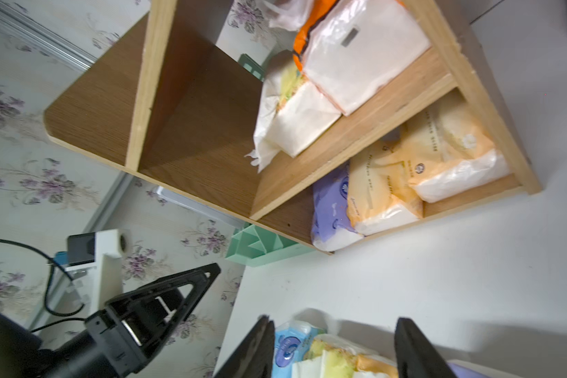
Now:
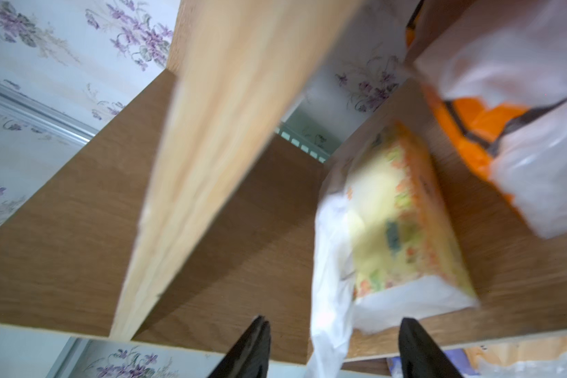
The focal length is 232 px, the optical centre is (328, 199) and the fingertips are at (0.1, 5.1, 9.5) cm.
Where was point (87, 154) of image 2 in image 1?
[104, 61]
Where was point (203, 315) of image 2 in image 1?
[181, 172]
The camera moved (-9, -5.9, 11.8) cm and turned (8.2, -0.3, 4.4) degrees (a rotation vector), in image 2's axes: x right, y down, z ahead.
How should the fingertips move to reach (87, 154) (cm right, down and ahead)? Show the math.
Match in image 1: (104, 61)
Lens distortion: small, but non-square pixels can throw off triangulation
Estimated depth: about 18.0 cm
Right of the camera: about -18.8 cm
Down from the camera: about -3.2 cm
From the fingertips = (right, down, depth) - fingertips = (-18.8, -3.2, 18.0) - (0.1, 5.1, 9.5) = (-18.9, -8.3, 8.5) cm
Between the fingers? no
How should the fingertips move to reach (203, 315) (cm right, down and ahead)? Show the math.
Match in image 1: (181, 172)
Lens distortion: small, but non-square pixels can throw off triangulation
Estimated depth: about 18.0 cm
Right of the camera: about -9.7 cm
Down from the camera: about 8.5 cm
From the fingertips = (right, down, depth) - fingertips = (-9.7, 8.5, 18.0) - (0.1, 5.1, 9.5) = (-9.8, 3.4, 8.5) cm
Between the fingers? no
